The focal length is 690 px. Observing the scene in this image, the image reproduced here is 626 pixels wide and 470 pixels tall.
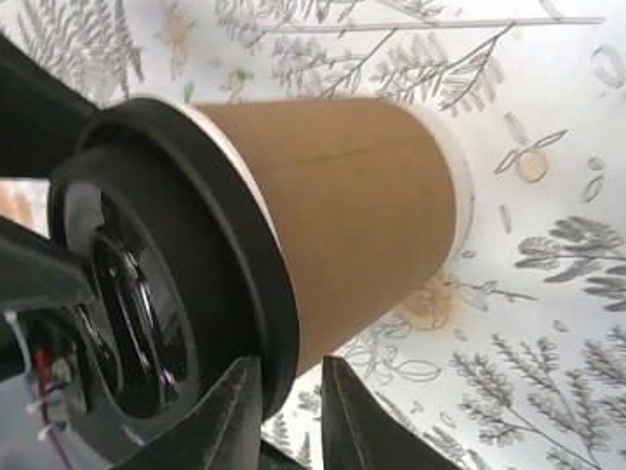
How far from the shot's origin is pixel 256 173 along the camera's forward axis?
15.3cm

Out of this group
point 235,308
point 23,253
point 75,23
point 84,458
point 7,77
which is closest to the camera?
point 235,308

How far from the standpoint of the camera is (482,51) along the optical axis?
7.83 inches

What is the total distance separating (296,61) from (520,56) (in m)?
0.09

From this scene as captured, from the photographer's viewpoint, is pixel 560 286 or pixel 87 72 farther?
pixel 87 72

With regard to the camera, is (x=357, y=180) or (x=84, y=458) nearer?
(x=357, y=180)

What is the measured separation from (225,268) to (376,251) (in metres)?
0.05

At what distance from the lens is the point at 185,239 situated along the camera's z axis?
142mm

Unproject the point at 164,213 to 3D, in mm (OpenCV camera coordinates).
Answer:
(-31, -4, 143)

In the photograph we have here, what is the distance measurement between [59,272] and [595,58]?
0.15m

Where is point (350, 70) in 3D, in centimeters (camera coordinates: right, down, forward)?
(1.2, -5.5, 23.6)

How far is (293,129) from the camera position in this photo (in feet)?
0.56

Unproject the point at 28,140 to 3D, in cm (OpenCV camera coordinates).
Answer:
(-8.8, -2.9, 21.2)

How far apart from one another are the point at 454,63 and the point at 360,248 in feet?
0.23

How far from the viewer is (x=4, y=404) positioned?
0.71 meters

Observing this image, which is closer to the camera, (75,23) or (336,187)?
(336,187)

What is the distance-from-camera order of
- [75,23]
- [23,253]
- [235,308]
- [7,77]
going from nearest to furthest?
[235,308], [23,253], [7,77], [75,23]

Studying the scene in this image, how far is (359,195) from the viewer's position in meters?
0.17

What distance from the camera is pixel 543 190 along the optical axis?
7.73 inches

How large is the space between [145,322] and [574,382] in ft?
0.42

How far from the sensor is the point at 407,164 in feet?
0.64

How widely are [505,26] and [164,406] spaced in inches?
5.32

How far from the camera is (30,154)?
0.21 metres
